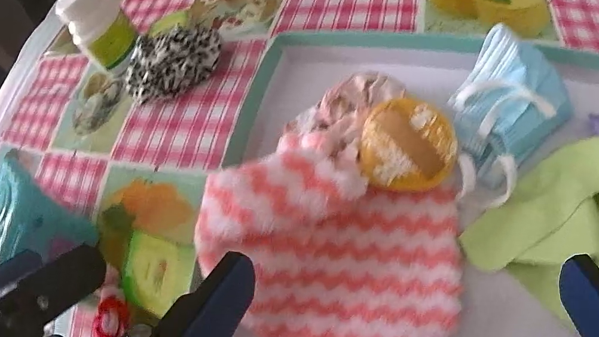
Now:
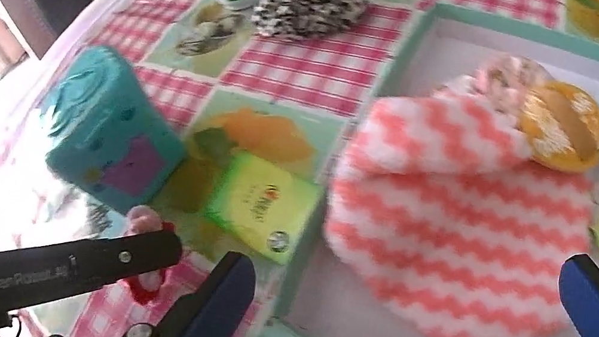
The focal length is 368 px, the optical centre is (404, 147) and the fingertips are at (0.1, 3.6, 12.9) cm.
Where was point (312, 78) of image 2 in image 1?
[185, 136]
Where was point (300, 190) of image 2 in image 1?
[184, 256]
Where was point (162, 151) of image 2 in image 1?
[79, 239]
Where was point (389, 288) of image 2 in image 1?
[272, 332]
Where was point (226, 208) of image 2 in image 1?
[134, 285]
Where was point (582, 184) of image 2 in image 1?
[441, 195]
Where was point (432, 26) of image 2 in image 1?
[280, 59]
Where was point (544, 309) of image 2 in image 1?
[414, 331]
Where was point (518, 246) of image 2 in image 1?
[384, 272]
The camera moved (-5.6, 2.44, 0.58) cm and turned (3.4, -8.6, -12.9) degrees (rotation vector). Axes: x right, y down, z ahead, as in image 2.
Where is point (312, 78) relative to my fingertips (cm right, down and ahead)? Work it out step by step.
Same point in image 1: (185, 136)
Lens distortion: too large to triangulate
Depth ≈ 25.6 cm
Right of the camera ≈ -6.6 cm
Down from the camera ≈ -4.9 cm
Offset = (right, down, depth) - fingertips = (-6.6, -4.9, 25.6) - (0.1, 3.6, 12.9) = (-6.7, -8.5, 12.7) cm
Between the fingers? no
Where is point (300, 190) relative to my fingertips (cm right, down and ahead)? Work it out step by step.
Same point in image 1: (184, 256)
Lens distortion: too large to triangulate
Depth ≈ 18.1 cm
Right of the camera = (x - centre x) · depth / focal length = (300 - 404) · 18.1 / 368 = -5.1 cm
Down from the camera = (y - centre y) · depth / focal length = (190 - 147) · 18.1 / 368 = 2.1 cm
Offset = (right, down, depth) - fingertips = (-5.1, 2.1, 18.1) - (0.1, 3.6, 12.9) = (-5.2, -1.5, 5.2) cm
Between the fingers? no
